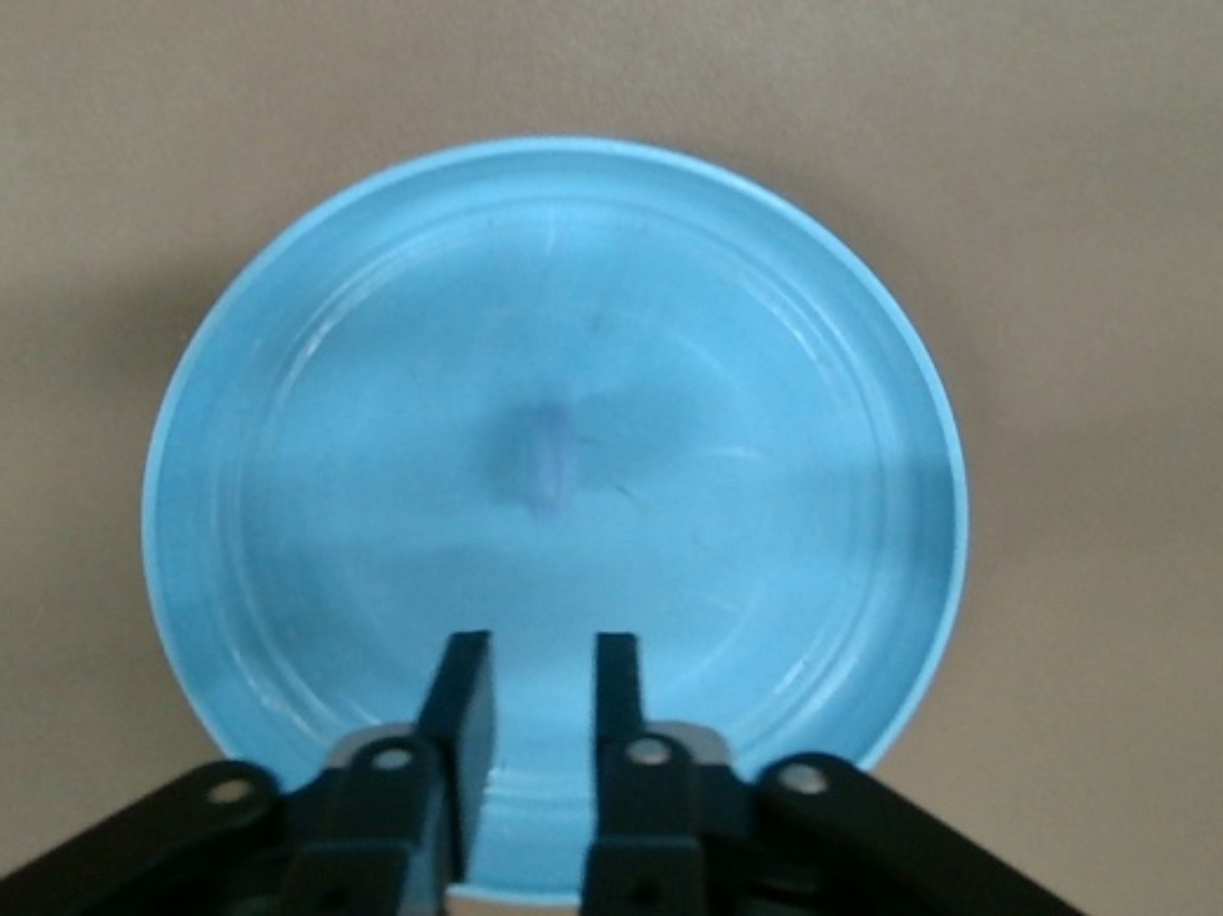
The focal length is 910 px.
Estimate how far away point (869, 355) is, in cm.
21.3
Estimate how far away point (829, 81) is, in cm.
21.7
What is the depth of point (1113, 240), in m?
0.227
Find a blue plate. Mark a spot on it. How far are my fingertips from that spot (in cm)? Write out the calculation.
Where the fingertips would meet: pixel (542, 687), depth: about 16.4 cm
Blue plate: pixel (541, 393), depth: about 22.7 cm
Forward = object depth - fingertip depth = 22.7 - 16.4 = 6.3 cm
Right of the fingertips: about -0.4 cm
Down from the fingertips: about -5.0 cm
Distance = sqrt(forward^2 + right^2 + down^2) = sqrt(6.3^2 + (-0.4)^2 + (-5.0)^2) = 8.1 cm
